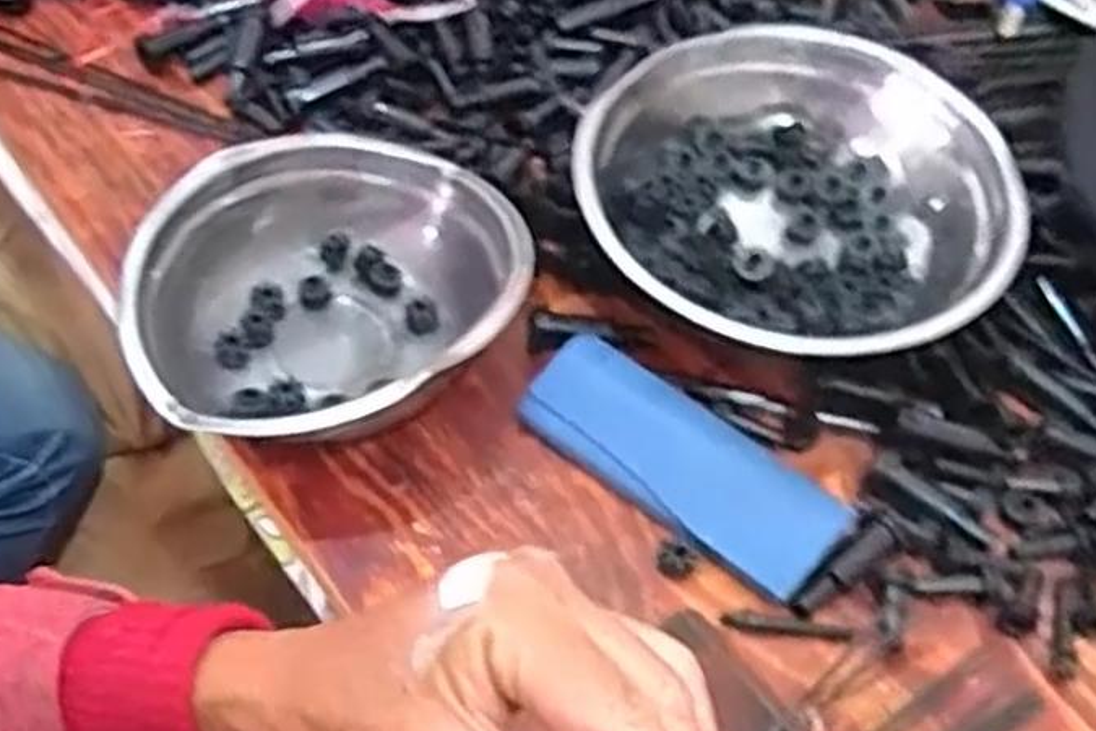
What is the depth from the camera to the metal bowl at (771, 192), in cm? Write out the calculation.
Opposite edges: (572, 192), (1026, 192)
Physical size across the line of sight ~ 24.4 cm
Size in pixels = 1026 - 572 = 454 px
Focal length ~ 1200 px
Depth = focal length * physical size / size in pixels = 1200 * 24.4 / 454 = 64.5 cm
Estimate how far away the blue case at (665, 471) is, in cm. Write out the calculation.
Opposite edges: (543, 367), (828, 566)
Physical size across the line of sight ~ 17.1 cm
Size in pixels = sqrt((828 - 543)**2 + (566 - 367)**2) = 348 px
Depth = focal length * physical size / size in pixels = 1200 * 17.1 / 348 = 59.0 cm
